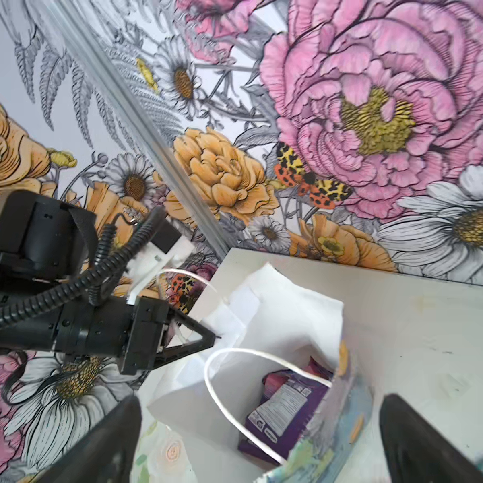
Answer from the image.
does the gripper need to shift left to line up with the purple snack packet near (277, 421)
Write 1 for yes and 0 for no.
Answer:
0
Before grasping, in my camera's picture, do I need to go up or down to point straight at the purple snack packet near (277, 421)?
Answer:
down
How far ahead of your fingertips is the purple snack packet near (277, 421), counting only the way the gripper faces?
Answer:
18 centimeters
